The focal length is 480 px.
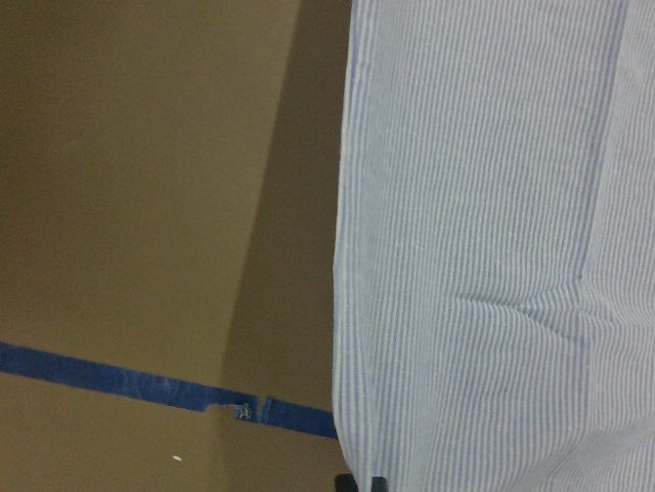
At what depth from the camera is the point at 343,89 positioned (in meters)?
0.19

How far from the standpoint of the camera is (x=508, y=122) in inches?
8.15

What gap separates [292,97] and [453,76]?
0.07m

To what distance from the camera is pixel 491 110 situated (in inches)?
8.08

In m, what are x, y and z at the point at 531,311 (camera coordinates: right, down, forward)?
(0.088, 0.027, 0.206)

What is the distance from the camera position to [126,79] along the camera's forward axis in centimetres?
17.3

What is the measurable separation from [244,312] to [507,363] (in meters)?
0.11

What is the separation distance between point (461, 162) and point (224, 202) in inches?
3.94

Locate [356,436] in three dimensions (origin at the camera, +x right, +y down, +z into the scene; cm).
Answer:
(0.9, 6.1, 15.5)

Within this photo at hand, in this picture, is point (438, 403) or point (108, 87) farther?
point (438, 403)

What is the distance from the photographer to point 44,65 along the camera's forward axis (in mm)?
167

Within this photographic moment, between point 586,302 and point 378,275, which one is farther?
point 586,302

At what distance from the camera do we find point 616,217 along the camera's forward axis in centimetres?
22.0

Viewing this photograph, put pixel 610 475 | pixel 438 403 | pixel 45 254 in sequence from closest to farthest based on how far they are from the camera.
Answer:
pixel 45 254
pixel 438 403
pixel 610 475

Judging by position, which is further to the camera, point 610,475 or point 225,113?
point 610,475

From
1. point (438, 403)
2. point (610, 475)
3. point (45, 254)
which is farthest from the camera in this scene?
point (610, 475)

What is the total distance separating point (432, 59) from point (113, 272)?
15.2cm

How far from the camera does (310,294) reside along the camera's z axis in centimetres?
18.8

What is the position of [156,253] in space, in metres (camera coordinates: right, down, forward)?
(-0.064, 0.002, 0.176)

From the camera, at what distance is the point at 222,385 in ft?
0.59

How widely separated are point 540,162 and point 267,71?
12.4 centimetres

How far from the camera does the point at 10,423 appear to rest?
167mm

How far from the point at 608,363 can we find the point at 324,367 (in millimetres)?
129
